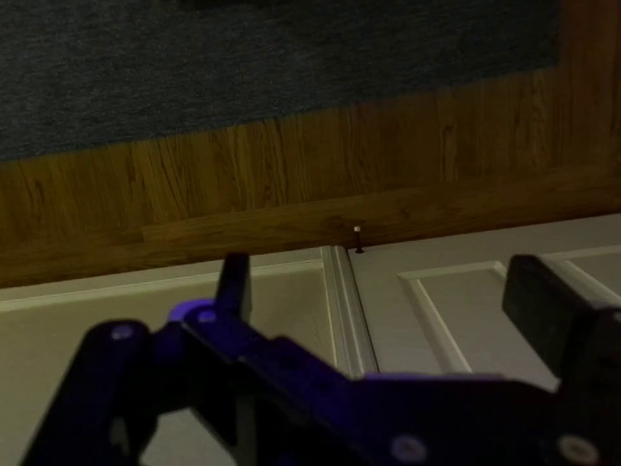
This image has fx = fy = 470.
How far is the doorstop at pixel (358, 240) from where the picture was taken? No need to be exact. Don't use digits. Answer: One hundred thirty-eight centimetres
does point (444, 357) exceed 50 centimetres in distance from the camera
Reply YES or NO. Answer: YES
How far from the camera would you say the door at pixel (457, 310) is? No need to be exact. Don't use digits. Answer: One hundred centimetres
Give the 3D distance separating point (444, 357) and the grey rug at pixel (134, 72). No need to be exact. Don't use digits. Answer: One hundred two centimetres
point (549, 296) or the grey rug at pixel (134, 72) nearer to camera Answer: Point (549, 296)
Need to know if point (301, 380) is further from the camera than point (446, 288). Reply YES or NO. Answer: NO
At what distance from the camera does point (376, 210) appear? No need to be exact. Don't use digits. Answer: One hundred thirty-nine centimetres
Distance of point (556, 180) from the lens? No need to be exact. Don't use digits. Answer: One hundred thirty-eight centimetres
